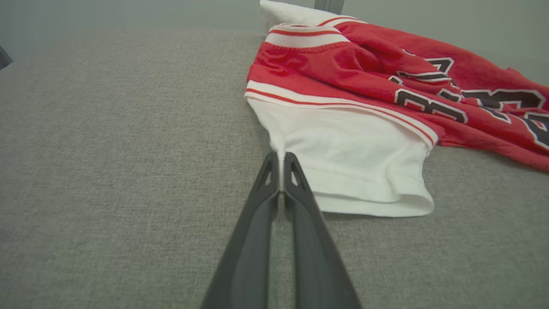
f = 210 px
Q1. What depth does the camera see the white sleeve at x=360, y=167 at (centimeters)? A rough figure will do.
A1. 14

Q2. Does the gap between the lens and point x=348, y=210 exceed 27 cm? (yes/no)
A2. no

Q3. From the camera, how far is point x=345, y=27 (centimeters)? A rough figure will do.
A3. 21

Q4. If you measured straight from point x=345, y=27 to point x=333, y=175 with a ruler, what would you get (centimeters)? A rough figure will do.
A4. 16

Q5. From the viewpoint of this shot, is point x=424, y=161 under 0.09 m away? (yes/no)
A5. no

